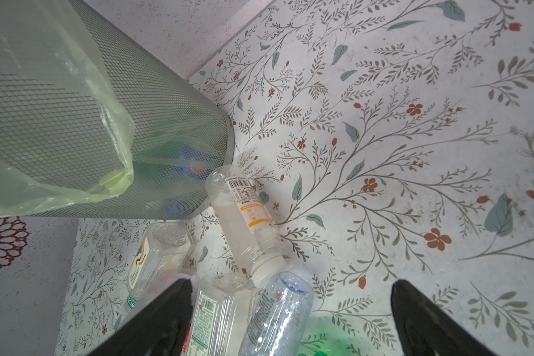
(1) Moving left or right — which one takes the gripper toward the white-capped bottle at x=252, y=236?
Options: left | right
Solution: left
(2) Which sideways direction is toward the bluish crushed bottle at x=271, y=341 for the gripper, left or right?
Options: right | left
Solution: left
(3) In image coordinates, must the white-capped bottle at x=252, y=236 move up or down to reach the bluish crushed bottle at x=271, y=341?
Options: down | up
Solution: down
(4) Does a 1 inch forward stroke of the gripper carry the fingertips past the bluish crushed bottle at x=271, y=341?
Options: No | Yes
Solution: No
